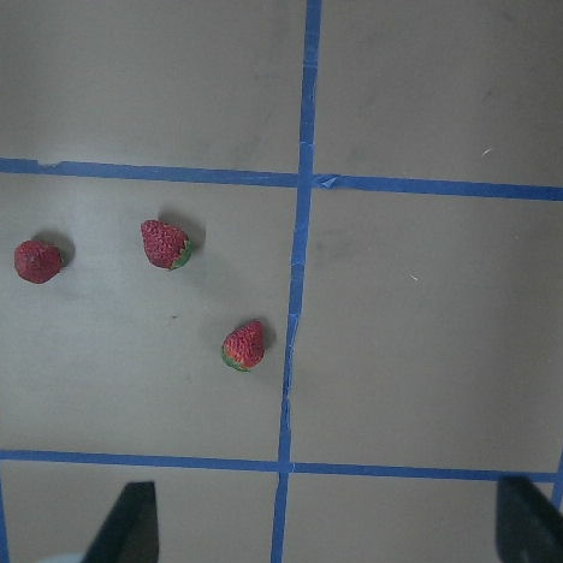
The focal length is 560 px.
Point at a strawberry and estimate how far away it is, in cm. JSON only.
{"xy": [243, 349], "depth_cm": 40.7}
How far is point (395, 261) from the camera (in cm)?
41.6
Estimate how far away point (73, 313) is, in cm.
42.7
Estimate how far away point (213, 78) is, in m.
0.38
